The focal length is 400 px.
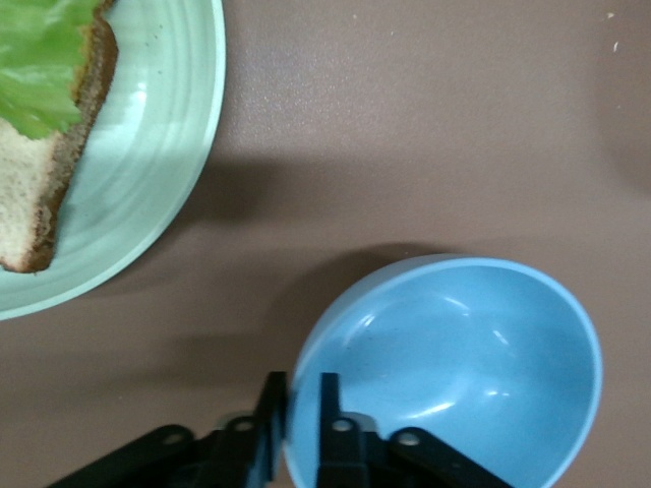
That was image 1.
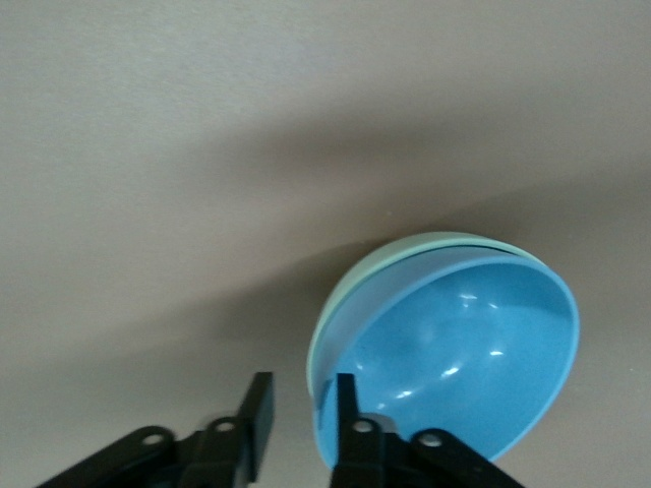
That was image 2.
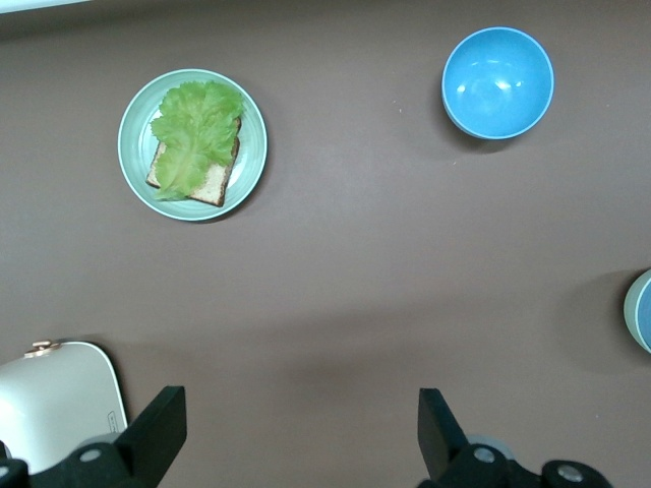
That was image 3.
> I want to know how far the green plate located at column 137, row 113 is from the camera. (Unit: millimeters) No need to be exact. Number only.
528
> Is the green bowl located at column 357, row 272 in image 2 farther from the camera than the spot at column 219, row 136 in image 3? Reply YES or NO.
NO.
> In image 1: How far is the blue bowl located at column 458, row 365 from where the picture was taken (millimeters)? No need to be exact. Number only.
194
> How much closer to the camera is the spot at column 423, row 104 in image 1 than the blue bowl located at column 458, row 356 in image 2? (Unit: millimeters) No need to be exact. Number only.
50
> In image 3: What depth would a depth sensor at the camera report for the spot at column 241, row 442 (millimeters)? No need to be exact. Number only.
551
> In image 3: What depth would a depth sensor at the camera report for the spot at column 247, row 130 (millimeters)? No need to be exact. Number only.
530
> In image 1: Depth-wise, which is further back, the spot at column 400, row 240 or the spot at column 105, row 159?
spot at column 400, row 240
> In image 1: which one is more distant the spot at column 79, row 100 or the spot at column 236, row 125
spot at column 236, row 125
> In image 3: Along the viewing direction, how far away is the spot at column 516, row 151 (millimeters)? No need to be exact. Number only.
524
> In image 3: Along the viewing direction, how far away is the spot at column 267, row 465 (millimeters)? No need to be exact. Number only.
551
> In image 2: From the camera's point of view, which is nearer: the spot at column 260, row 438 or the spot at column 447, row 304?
spot at column 260, row 438
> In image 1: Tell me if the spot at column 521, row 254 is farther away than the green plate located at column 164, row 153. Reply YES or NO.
YES.
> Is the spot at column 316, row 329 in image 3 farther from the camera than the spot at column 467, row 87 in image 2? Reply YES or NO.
YES.
